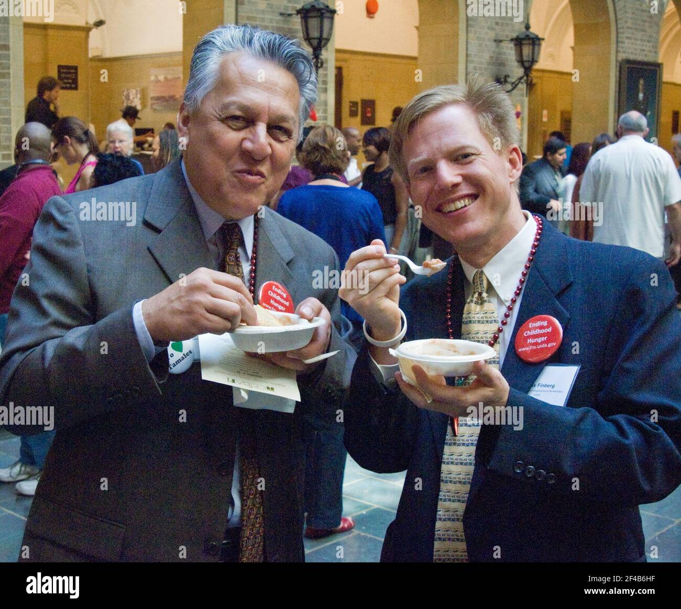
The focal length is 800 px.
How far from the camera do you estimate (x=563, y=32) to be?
2095 cm

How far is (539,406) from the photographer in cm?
162

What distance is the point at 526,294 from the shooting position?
1838 mm

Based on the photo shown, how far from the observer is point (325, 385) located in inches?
72.2

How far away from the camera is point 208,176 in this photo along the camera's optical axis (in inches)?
68.1

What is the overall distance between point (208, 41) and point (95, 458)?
0.92 metres

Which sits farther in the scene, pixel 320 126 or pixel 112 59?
pixel 112 59

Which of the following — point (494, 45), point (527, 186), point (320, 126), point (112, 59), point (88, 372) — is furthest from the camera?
point (112, 59)

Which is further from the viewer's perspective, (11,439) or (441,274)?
(11,439)

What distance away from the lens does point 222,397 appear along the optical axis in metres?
1.75

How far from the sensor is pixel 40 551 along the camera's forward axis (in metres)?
1.69

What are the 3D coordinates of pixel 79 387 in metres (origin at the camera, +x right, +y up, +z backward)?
(-0.50, -0.16, -1.56)

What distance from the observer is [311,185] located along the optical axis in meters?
4.86

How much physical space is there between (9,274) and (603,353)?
4160mm

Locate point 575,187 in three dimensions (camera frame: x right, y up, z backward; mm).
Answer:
(2343, 1162, -8008)

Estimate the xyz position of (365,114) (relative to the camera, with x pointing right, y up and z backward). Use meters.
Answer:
(0.52, 3.98, -16.86)

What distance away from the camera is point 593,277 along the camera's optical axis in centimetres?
180

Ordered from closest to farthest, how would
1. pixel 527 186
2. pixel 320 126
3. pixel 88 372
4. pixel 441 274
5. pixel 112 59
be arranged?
pixel 88 372, pixel 441 274, pixel 320 126, pixel 527 186, pixel 112 59

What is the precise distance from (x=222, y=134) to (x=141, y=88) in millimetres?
15142

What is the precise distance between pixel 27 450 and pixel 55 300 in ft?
11.5

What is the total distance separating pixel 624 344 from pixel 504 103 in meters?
0.64

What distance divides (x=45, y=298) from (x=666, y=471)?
1308mm

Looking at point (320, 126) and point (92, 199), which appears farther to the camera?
point (320, 126)
